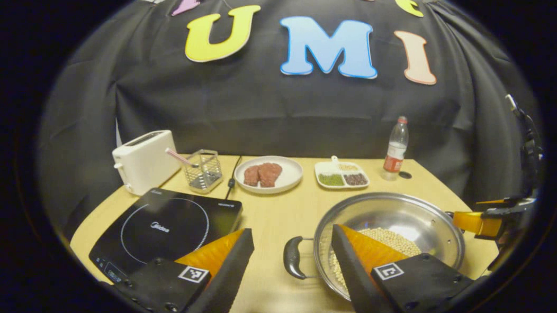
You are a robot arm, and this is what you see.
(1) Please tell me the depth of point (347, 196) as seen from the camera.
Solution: roughly 437 mm
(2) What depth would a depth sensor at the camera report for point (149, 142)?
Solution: roughly 447 mm
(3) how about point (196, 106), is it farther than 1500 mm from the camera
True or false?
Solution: false
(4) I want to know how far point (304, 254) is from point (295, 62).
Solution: roughly 672 mm
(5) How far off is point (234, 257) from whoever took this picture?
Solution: roughly 95 mm
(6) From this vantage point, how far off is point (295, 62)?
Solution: roughly 544 mm
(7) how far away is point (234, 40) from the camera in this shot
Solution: roughly 524 mm
